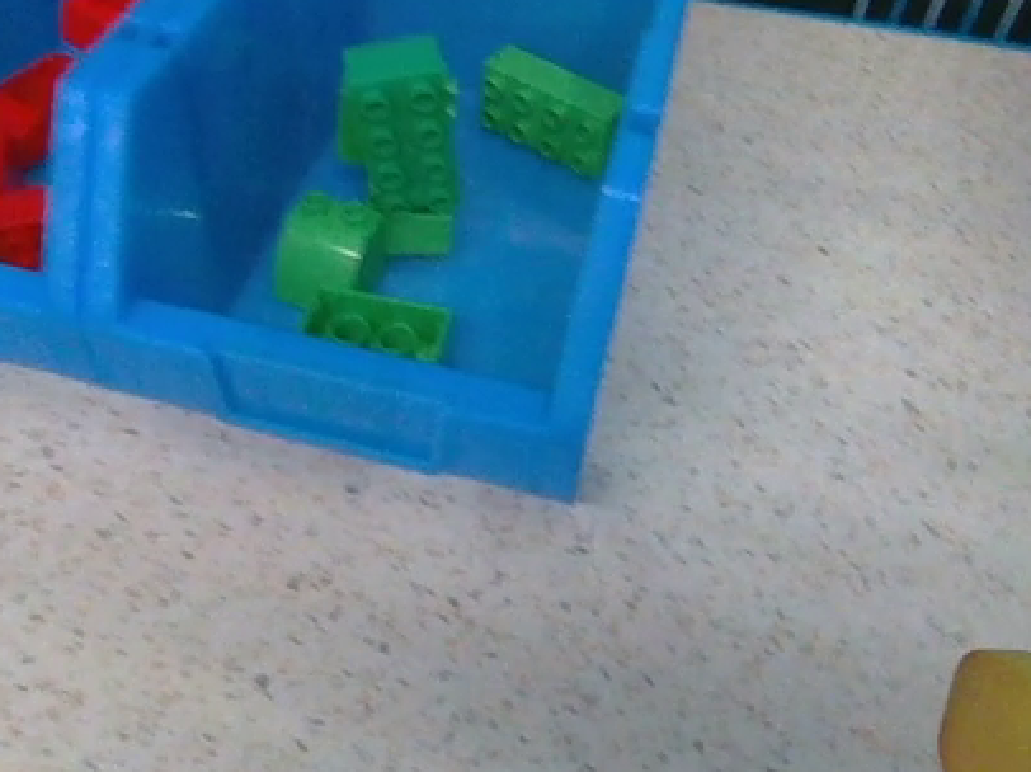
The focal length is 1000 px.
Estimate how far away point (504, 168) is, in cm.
42.6
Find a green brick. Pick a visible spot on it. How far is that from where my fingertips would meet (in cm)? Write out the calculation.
Where the fingertips would meet: at (447, 707), depth ≈ 9.3 cm
Green brick: at (539, 105), depth ≈ 41.3 cm
Forward = object depth - fingertip depth = 41.3 - 9.3 = 32.0 cm
Right of the fingertips ≈ 4.3 cm
Down from the fingertips ≈ -13.1 cm
Distance = sqrt(forward^2 + right^2 + down^2) = sqrt(32.0^2 + 4.3^2 + (-13.1)^2) = 34.8 cm
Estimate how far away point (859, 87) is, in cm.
47.7
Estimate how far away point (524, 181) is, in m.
0.419
